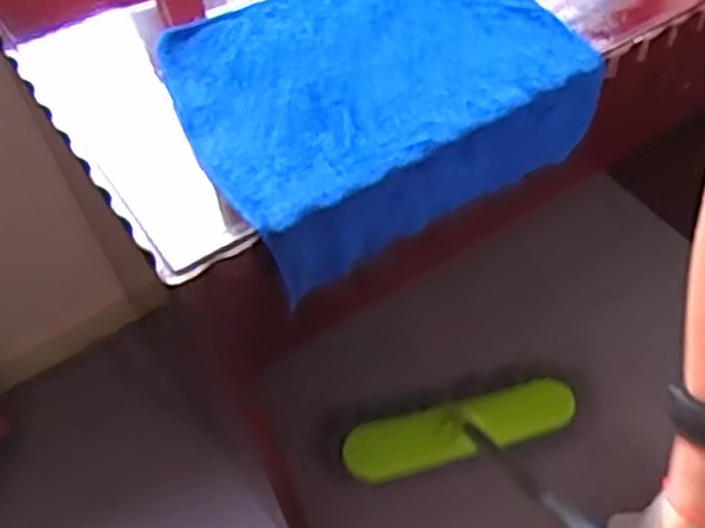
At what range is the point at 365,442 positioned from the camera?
4.295ft

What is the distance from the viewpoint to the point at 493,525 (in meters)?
1.489

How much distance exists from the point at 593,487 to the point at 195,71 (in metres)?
1.106

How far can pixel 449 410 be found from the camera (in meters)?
1.362

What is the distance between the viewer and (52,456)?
1362mm

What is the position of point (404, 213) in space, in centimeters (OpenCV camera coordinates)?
(4.9, -4.3, 73.5)

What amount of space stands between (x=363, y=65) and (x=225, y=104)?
12.7cm

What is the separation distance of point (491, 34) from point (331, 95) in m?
0.172

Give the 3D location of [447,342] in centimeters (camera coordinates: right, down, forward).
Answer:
(17.5, 14.0, 147.7)

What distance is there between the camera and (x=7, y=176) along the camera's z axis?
56.35 inches

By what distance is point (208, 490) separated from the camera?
139.1cm

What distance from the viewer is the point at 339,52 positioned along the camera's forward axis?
79.1cm

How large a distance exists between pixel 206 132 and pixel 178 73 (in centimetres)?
8.8

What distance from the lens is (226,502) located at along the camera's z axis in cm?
138.5

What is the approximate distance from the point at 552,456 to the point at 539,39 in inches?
37.67

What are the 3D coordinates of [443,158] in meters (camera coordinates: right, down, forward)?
(0.081, -0.090, 0.724)

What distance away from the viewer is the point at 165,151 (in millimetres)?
1395
